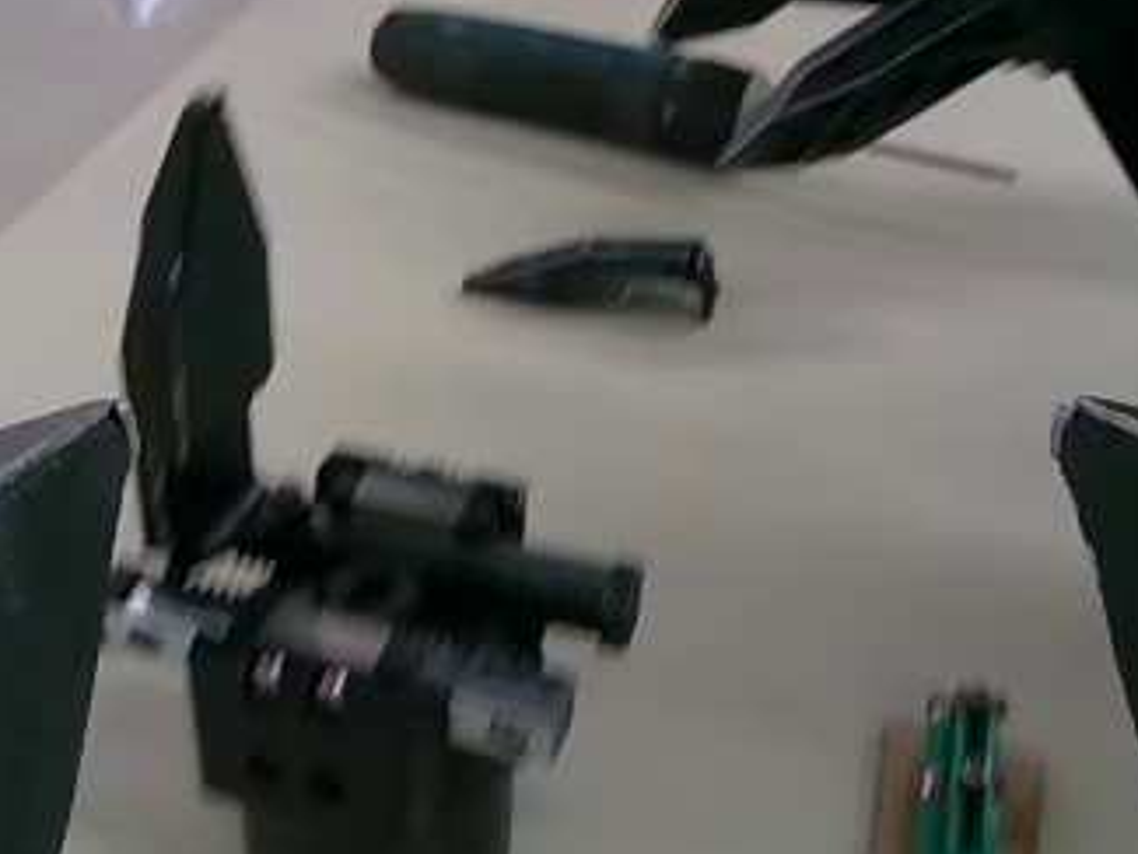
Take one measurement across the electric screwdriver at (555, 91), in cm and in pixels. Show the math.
Physical size ≈ 3.9 cm
Opposite edges: (546, 131), (570, 32)
Size in pixels = √((570 - 546)² + (131 - 32)²) = 102 px
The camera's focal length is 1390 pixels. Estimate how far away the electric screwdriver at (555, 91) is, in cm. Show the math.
Depth = focal length × physical size / size in pixels = 1390 × 3.9 / 102 = 53.1 cm
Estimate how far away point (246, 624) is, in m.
0.201
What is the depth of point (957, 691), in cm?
28.1
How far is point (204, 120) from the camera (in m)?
0.182
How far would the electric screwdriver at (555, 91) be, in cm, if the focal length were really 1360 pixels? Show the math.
Depth = focal length × physical size / size in pixels = 1360 × 3.9 / 102 = 52.0 cm
